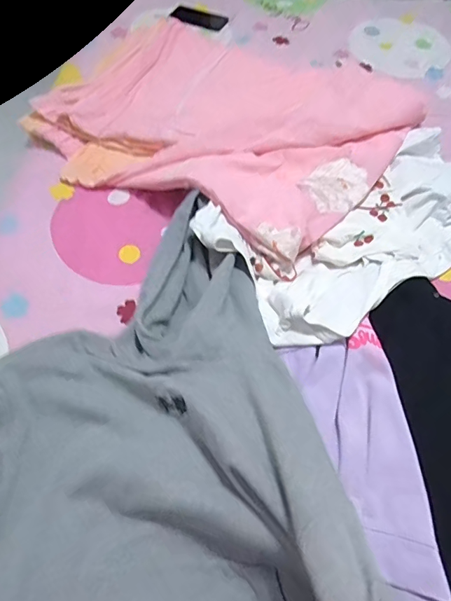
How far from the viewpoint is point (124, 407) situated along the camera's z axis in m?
0.67

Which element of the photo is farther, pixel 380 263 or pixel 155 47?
pixel 155 47

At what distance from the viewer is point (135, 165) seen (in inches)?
36.71

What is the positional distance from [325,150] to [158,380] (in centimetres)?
58.4

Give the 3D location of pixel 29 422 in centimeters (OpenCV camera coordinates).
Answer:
(-28.6, 17.9, 65.8)

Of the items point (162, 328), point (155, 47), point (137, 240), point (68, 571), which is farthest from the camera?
point (155, 47)

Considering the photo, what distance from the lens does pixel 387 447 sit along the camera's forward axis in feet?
2.08

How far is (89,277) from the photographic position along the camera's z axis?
0.82m

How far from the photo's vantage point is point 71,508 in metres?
0.62

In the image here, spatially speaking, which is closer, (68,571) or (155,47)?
(68,571)

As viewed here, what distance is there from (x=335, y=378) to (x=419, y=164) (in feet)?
1.78

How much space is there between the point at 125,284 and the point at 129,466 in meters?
0.34

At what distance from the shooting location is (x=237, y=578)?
1.847 feet

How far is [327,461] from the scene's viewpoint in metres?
0.48

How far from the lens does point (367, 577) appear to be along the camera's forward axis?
16.03 inches

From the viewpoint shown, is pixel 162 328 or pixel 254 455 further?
pixel 162 328

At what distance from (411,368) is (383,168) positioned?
430mm

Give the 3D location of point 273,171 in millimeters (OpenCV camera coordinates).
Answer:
(96, -258, 898)

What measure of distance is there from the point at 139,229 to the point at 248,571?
617 mm

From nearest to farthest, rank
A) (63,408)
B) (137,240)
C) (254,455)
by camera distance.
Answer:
(254,455), (63,408), (137,240)

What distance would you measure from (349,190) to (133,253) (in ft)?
1.43

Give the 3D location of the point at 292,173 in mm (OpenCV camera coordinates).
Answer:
(133, -253, 896)

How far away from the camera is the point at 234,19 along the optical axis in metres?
1.34
